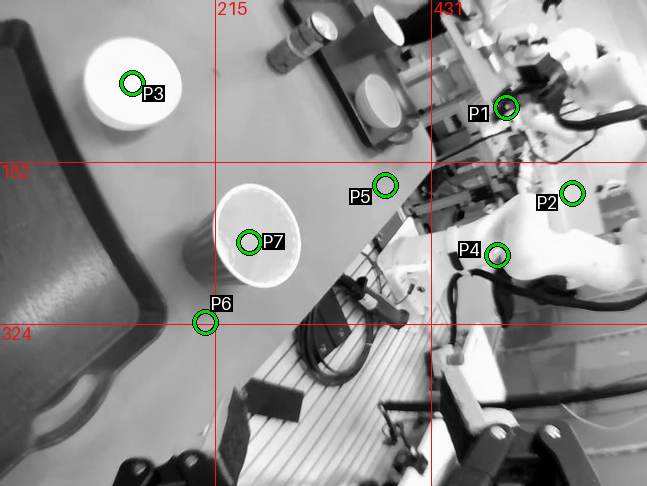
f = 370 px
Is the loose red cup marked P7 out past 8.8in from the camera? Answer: Yes
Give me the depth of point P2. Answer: 72.2in
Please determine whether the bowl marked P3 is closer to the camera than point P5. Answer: Yes
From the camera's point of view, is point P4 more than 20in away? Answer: Yes
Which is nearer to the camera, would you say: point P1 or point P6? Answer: Point P6
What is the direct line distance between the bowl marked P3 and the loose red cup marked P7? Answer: 8.5in
